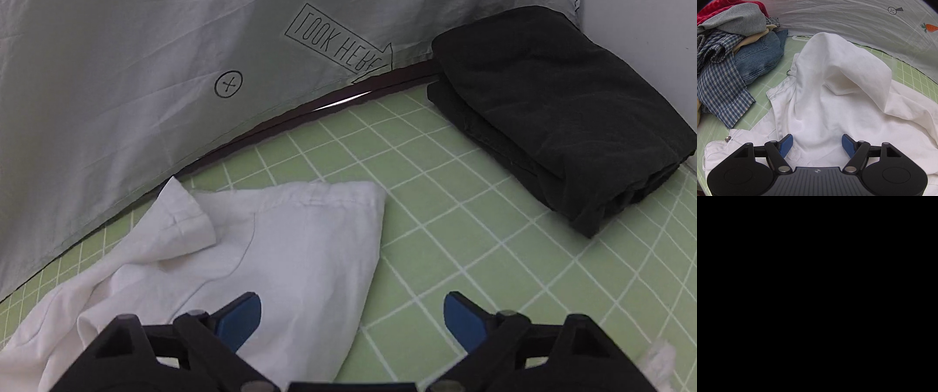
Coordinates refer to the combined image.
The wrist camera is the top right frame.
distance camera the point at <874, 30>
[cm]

25.8 cm

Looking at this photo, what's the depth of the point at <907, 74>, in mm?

246 mm

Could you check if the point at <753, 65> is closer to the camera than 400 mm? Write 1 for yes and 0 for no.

1

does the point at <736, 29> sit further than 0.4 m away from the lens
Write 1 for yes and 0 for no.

0

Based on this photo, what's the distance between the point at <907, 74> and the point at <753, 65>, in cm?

41.7 cm

